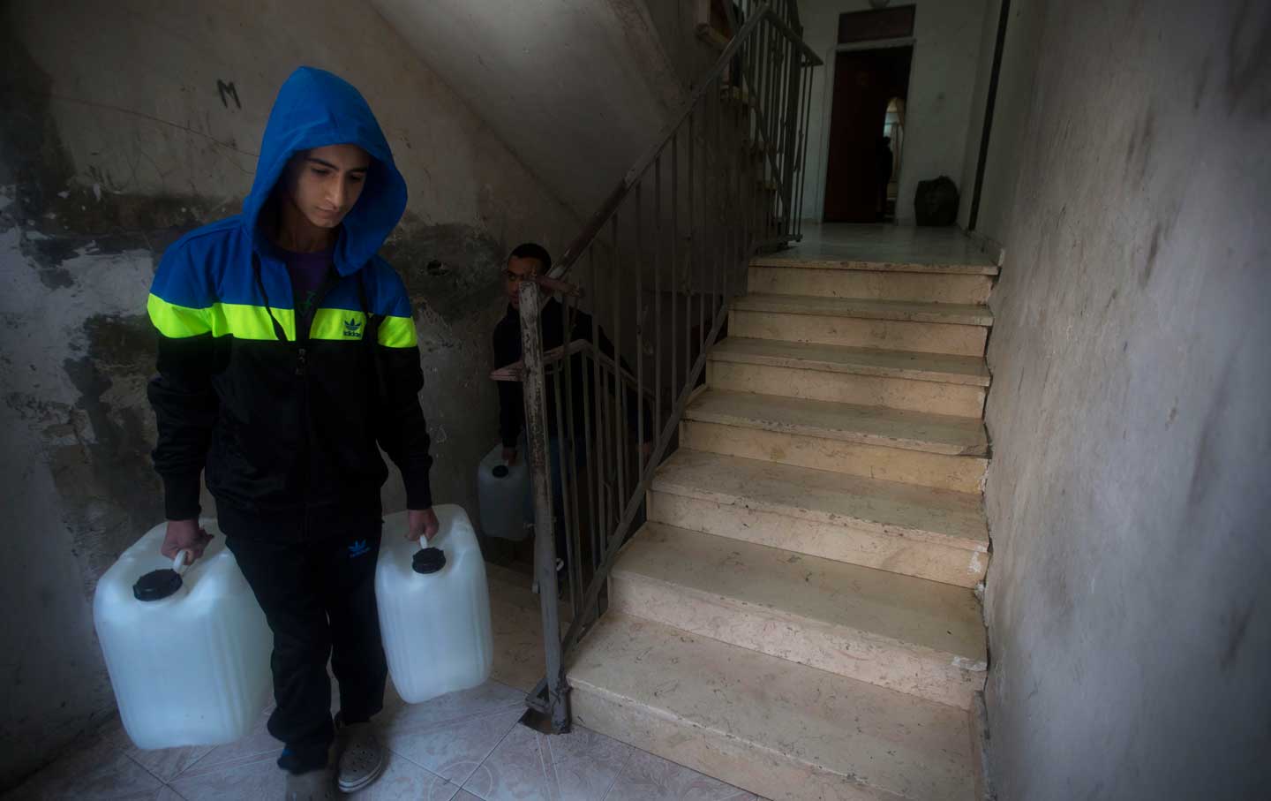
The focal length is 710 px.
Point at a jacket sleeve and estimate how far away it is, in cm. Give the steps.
Location: (182, 381)
Endpoints: (182, 248), (182, 517)
Apparent span = 517 - 248 = 269 px
Actual span ≈ 55.4 cm
Distance from the camera = focal length * actual span / apparent span = 710 * 55.4 / 269 = 146.2 cm
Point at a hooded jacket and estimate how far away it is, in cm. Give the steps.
Location: (277, 373)
Endpoints: (274, 537), (315, 71)
Apparent span = sqrt((315 - 274)^2 + (537 - 71)^2) = 468 px
Actual span ≈ 101.1 cm
Distance from the camera = focal length * actual span / apparent span = 710 * 101.1 / 468 = 153.4 cm
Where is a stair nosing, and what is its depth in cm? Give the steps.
Location: (860, 632)
Endpoints: (626, 546), (987, 650)
Apparent span = sqrt((987 - 626)^2 + (650 - 546)^2) = 376 px
Actual span ≈ 95.1 cm
Distance from the camera = focal length * actual span / apparent span = 710 * 95.1 / 376 = 179.6 cm
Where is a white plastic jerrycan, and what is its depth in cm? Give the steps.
Location: (182, 644)
Endpoints: (152, 529), (213, 743)
Apparent span = sqrt((213 - 152)^2 + (743 - 529)^2) = 223 px
Actual span ≈ 50.4 cm
Distance from the camera = focal length * actual span / apparent span = 710 * 50.4 / 223 = 160.5 cm
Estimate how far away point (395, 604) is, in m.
1.76
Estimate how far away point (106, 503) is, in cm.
191.9
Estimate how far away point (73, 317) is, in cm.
182.0
